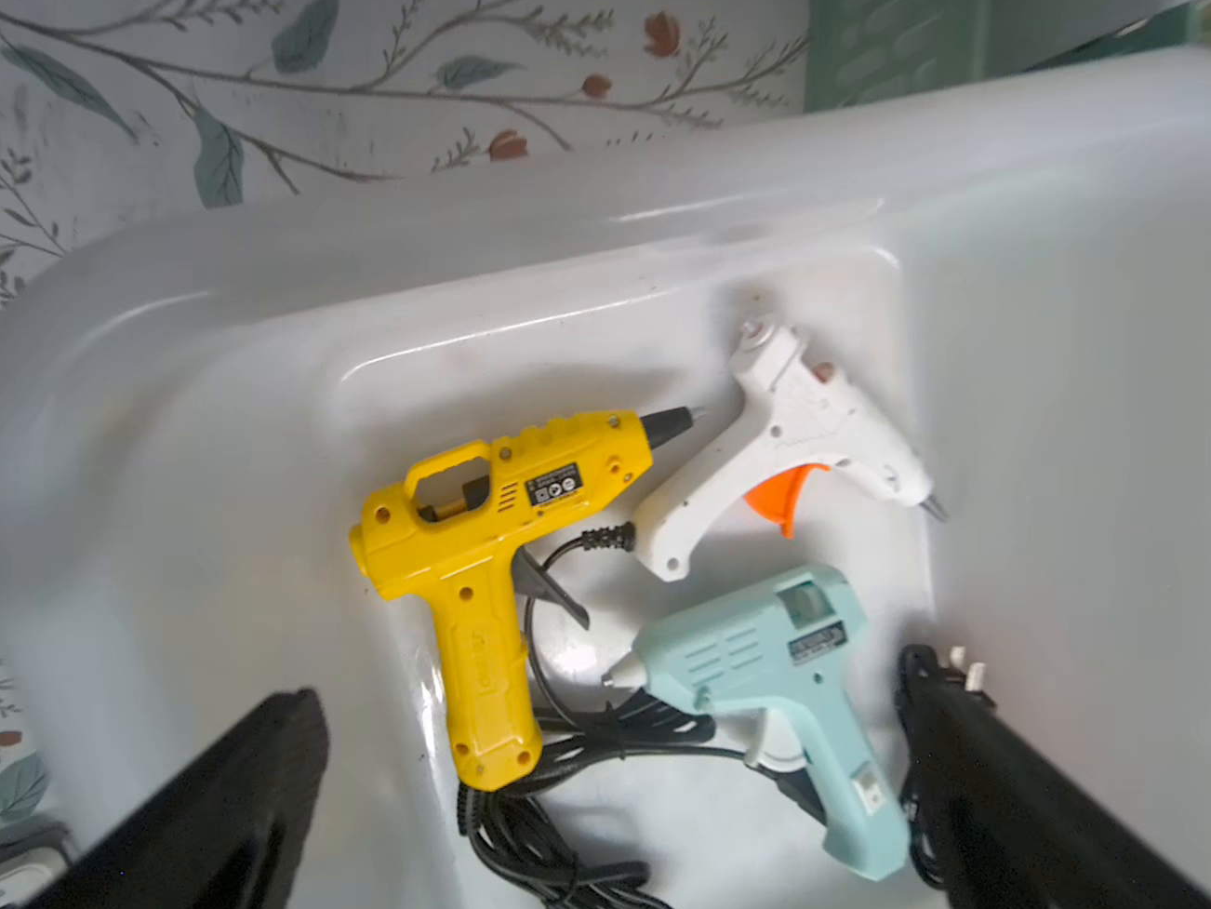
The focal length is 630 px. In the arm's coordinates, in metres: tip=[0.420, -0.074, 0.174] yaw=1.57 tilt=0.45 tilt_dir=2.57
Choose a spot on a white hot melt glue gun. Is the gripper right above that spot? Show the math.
White hot melt glue gun: at (810, 425)
Going straight down, the gripper lands at: (517, 488)
Gap right in the picture ≈ 0.117 m
Gap up in the picture ≈ 0.015 m
Picture right, in the arm's axes = (cos(yaw), sin(yaw)) = (cos(1.57), sin(1.57)) = (0.001, 1.000)
Picture up, in the arm's axes = (-sin(yaw), cos(yaw)) = (-1.000, 0.001)
Move = gap right · picture right + gap up · picture up = 0.117 · (0.001, 1.000) + 0.015 · (-1.000, 0.001) = (-0.015, 0.117) m
Goal = tip + move = (0.420, -0.074) + (-0.015, 0.117) = (0.405, 0.043) m
Distance to move = √((-0.015)² + 0.117²) = 0.118 m
Lined up (within 0.02 m)? 0.118 ≥ 0.02, so no
